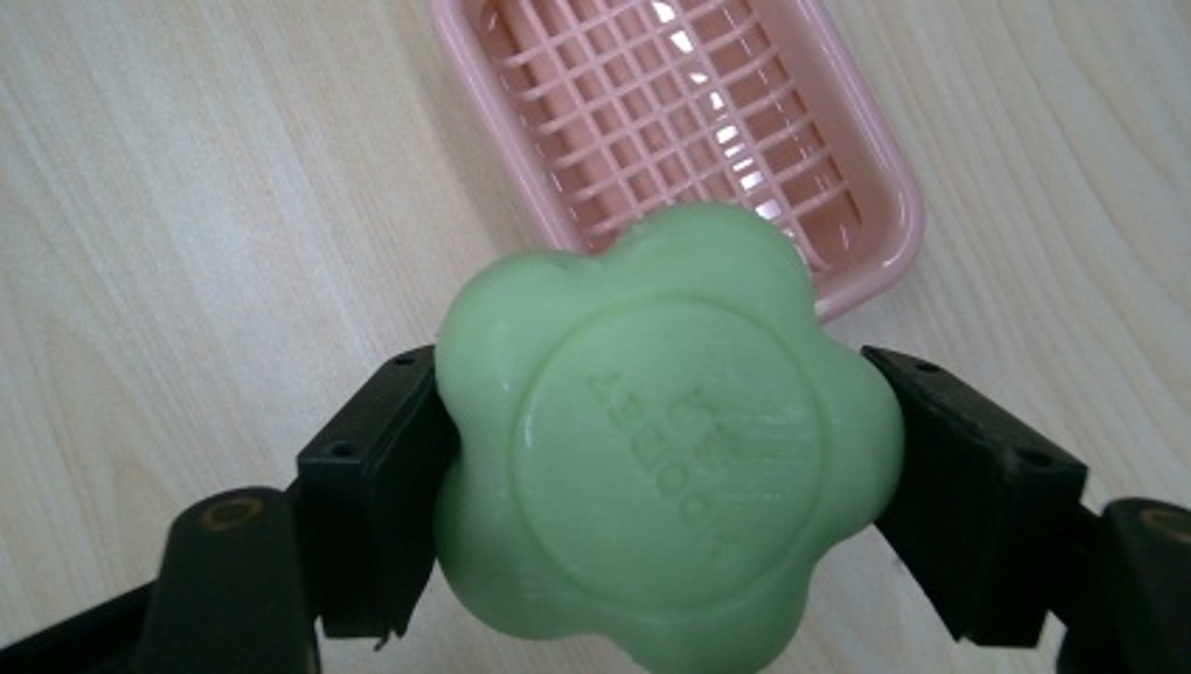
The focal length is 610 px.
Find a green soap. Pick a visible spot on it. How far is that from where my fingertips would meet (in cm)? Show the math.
Where the fingertips would meet: pixel (642, 372), depth ≈ 11.2 cm
Green soap: pixel (681, 428), depth ≈ 6.8 cm
Ahead = object depth - fingertip depth = 6.8 - 11.2 = -4.4 cm
Right of the fingertips ≈ 0.1 cm
Down from the fingertips ≈ 0.4 cm
Total distance = √(ahead² + right² + down²) = √((-4.4)² + 0.1² + 0.4²) = 4.4 cm
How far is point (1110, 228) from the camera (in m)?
0.18
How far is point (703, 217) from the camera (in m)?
0.07
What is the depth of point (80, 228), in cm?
16.7
